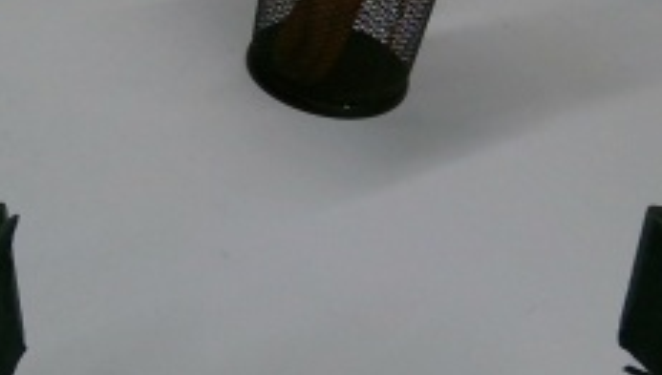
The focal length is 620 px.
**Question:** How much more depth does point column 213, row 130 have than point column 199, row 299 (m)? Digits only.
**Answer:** 0.069

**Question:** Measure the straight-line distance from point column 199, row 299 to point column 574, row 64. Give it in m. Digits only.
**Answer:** 0.287

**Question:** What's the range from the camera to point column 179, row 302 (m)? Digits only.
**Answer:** 0.197

